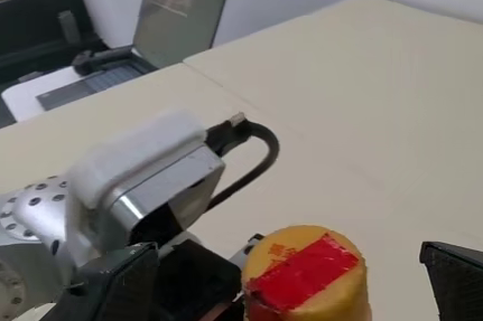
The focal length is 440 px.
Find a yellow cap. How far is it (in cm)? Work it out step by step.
Location: (308, 314)
Endpoints: (246, 300), (366, 292)
Size in pixels = √((366 − 246)² + (300 − 292)²) = 120 px
Real size ≈ 2.7 cm
Distance = focal length × real size / size in pixels = 440 × 2.7 / 120 = 9.9 cm
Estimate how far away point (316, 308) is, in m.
0.093
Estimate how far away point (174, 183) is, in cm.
13.2
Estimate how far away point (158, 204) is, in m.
0.128
